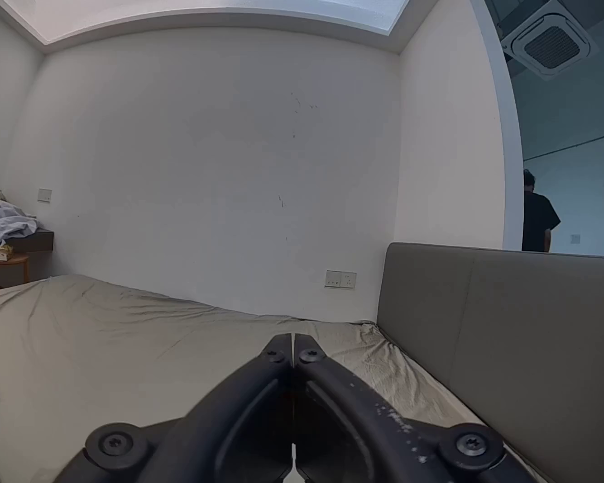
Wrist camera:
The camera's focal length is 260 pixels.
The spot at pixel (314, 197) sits 143 centimeters from the camera.
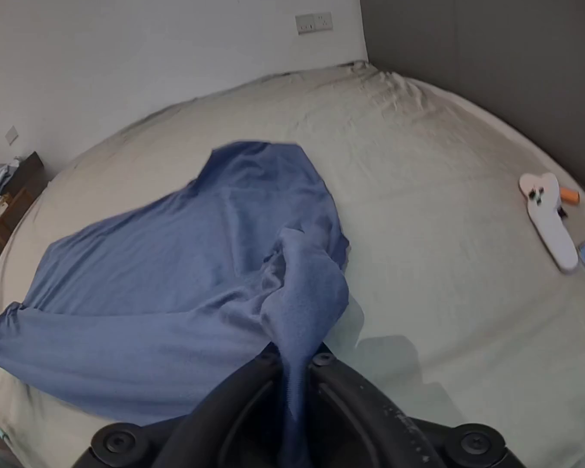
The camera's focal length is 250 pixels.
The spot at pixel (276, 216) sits 29 centimeters from the camera.
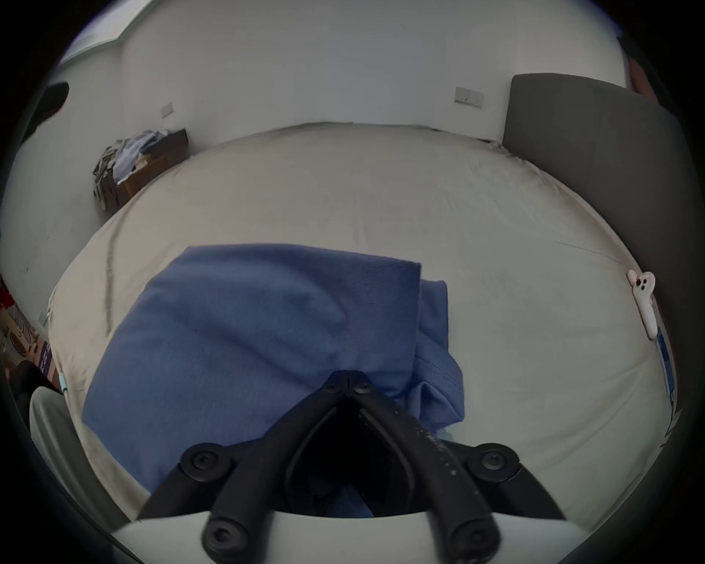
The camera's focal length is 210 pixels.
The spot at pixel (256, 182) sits 34 centimeters from the camera.
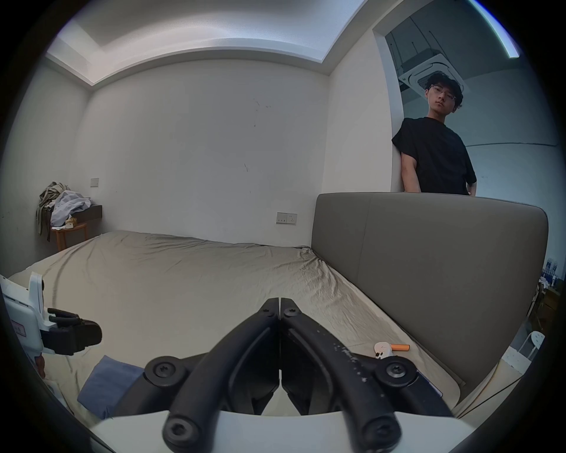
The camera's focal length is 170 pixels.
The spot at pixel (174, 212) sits 127 centimeters from the camera.
